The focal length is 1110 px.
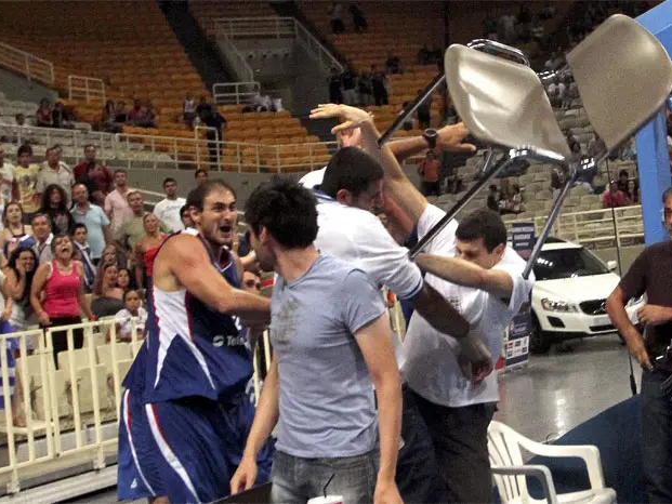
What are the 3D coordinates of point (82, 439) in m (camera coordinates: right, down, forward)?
(-1.57, 1.17, 6.89)

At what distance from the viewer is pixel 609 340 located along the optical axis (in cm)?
1316

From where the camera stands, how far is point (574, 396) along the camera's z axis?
29.4ft

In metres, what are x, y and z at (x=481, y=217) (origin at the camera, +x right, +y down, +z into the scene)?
(0.49, -0.12, 3.74)

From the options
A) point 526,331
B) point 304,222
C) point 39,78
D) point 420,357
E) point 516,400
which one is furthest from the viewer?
point 39,78

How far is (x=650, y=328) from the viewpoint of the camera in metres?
4.57

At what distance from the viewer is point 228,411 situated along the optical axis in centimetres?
401

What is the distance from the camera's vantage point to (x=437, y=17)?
85.0 feet

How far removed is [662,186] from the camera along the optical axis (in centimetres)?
509

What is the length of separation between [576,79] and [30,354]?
4.78 metres

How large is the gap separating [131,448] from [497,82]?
1.97 m

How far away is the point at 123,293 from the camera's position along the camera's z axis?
9.30 meters

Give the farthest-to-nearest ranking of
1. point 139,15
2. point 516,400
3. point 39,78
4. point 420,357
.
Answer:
1. point 139,15
2. point 39,78
3. point 516,400
4. point 420,357

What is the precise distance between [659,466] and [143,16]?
20.8 m

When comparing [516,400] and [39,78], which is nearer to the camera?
[516,400]

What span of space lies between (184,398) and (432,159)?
42.0 ft

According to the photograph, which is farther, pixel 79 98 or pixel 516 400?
pixel 79 98

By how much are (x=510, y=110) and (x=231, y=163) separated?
16439mm

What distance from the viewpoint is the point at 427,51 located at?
24.2 meters

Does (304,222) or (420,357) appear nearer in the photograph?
(304,222)

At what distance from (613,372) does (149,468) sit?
22.7ft

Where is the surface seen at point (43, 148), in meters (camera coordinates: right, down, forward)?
(-4.23, -1.50, 16.07)

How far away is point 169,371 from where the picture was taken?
3.86 m
